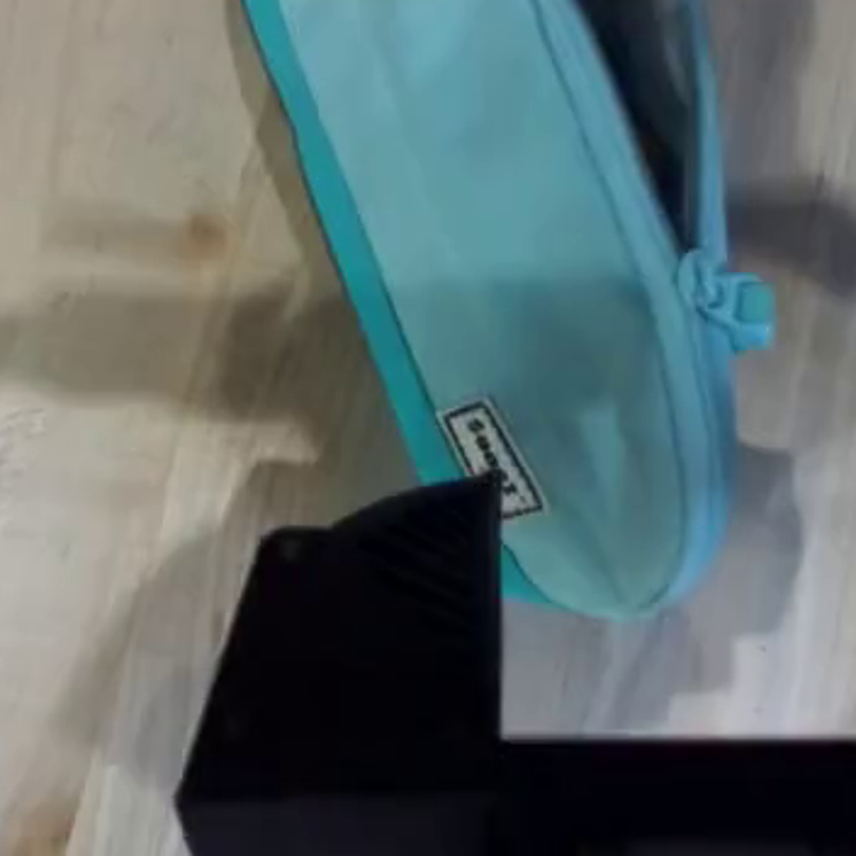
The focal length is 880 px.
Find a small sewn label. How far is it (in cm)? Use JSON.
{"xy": [472, 421], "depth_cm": 22.4}
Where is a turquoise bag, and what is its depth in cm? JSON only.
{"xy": [558, 312], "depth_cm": 20.0}
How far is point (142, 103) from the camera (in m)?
0.25
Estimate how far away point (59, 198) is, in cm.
24.2
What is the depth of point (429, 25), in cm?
19.4
